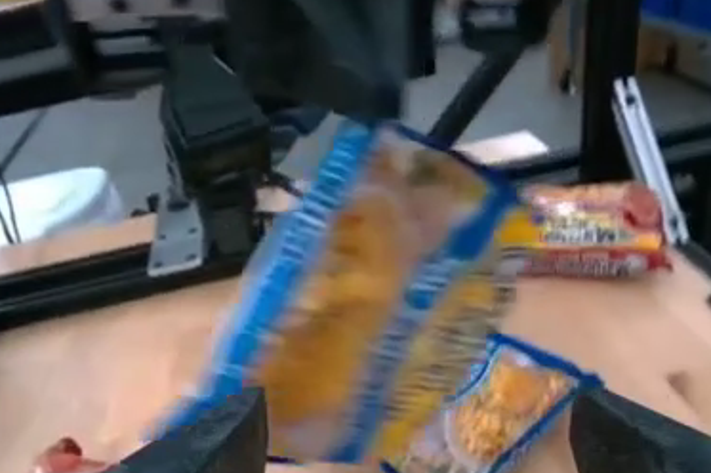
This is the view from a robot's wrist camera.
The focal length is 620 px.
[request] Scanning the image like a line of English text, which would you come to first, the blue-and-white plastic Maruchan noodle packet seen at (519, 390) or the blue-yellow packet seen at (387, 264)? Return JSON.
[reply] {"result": "the blue-yellow packet"}
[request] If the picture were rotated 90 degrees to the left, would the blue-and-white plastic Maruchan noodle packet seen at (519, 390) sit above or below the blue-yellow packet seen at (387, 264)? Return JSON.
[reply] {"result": "above"}
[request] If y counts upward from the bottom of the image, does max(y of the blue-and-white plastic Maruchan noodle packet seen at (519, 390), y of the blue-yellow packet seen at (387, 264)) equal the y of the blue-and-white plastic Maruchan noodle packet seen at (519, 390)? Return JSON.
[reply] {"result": "no"}
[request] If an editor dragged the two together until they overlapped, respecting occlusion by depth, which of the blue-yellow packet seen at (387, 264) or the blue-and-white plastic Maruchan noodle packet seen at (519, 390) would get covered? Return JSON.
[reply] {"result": "the blue-and-white plastic Maruchan noodle packet"}
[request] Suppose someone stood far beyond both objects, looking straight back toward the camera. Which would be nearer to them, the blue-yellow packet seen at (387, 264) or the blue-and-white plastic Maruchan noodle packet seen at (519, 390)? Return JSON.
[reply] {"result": "the blue-and-white plastic Maruchan noodle packet"}
